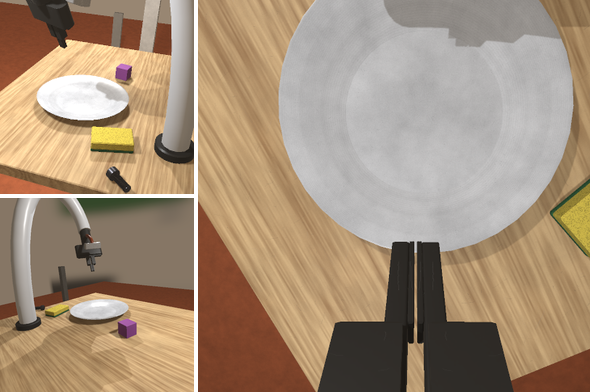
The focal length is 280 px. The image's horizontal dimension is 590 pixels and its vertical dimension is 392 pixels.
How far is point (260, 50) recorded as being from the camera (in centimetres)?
26.6

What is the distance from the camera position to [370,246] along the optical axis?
285mm

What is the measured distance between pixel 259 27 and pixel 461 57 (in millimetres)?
187

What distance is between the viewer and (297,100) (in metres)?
0.251

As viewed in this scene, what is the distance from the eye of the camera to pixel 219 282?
134.6cm

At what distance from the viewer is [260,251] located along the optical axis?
29.8cm

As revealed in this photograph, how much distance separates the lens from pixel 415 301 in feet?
0.949

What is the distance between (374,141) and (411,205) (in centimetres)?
7.1

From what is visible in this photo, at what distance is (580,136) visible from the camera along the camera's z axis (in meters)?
0.247

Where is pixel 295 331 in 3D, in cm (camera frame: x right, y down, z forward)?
(-10.6, 14.7, 30.9)

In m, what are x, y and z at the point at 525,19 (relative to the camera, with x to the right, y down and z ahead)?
(0.109, -0.146, 0.221)

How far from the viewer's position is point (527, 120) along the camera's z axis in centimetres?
24.0

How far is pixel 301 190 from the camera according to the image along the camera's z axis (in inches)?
11.15

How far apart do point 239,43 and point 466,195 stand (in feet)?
0.832

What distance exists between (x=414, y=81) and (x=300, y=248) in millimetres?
200

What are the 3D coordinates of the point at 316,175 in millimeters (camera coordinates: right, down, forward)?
(-71, -19, 260)
